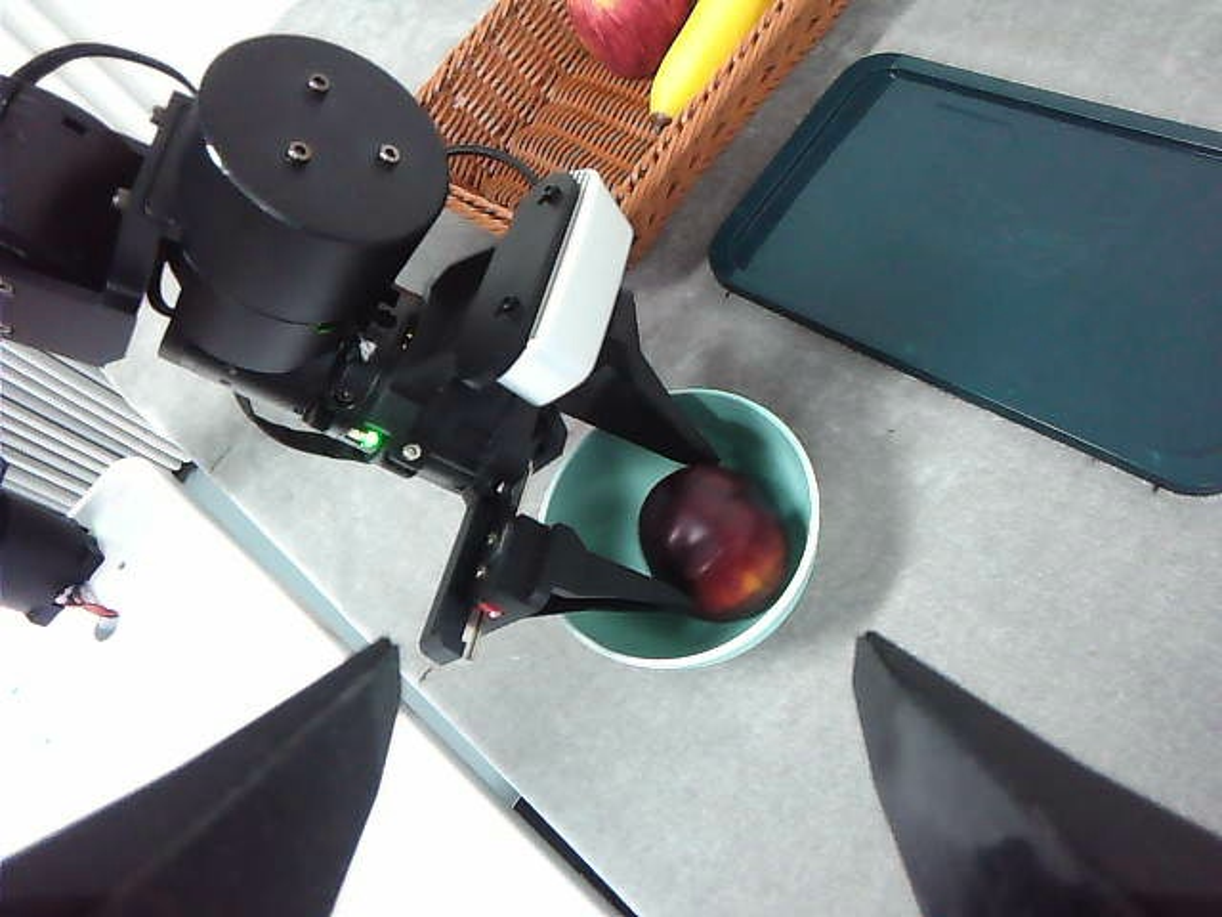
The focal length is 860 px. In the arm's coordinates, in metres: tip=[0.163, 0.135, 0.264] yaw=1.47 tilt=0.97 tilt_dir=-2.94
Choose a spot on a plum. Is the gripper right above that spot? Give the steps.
Plum: at (715, 539)
Spot straight below the gripper: (883, 851)
Offset right in the image ≈ -0.037 m
Offset up in the image ≈ 0.102 m
Image right, in the arm's axes = (cos(yaw), sin(yaw)) = (cos(1.47), sin(1.47)) = (0.101, 0.995)
Image up, in the arm's axes = (-sin(yaw), cos(yaw)) = (-0.995, 0.101)
Move = offset right · image right + offset up · image up = -0.037 · (0.101, 0.995) + 0.102 · (-0.995, 0.101) = (-0.105, -0.027) m
Goal = tip + move = (0.163, 0.135) + (-0.105, -0.027) = (0.058, 0.108) m
Length of the move = √((-0.105)² + (-0.027)²) = 0.108 m
Lined up (within 0.02 m)? 0.108 ≥ 0.02, so no
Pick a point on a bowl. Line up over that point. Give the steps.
Bowl: at (613, 480)
Spot straight below the gripper: (883, 851)
Offset right in the image ≈ -0.092 m
Offset up in the image ≈ 0.153 m
Image right, in the arm's axes = (cos(yaw), sin(yaw)) = (cos(1.47), sin(1.47)) = (0.101, 0.995)
Image up, in the arm's axes = (-sin(yaw), cos(yaw)) = (-0.995, 0.101)
Move = offset right · image right + offset up · image up = -0.092 · (0.101, 0.995) + 0.153 · (-0.995, 0.101) = (-0.162, -0.076) m
Goal = tip + move = (0.163, 0.135) + (-0.162, -0.076) = (0.001, 0.059) m
Length of the move = √((-0.162)² + (-0.076)²) = 0.179 m
Lined up before the move (within 0.02 m)? 0.179 ≥ 0.02, so no
